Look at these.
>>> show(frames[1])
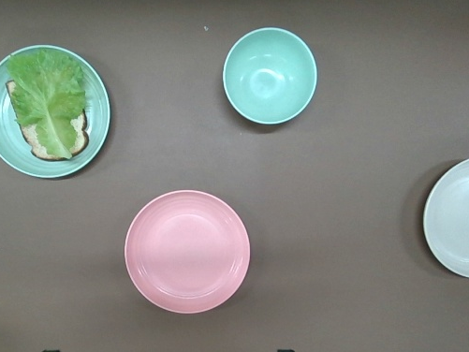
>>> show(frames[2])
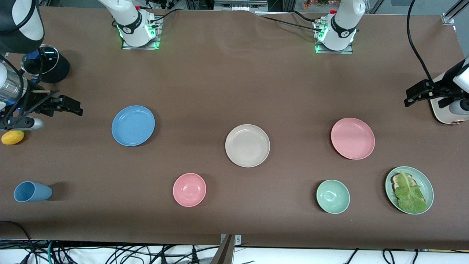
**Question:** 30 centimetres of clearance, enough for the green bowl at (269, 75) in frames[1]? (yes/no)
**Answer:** yes

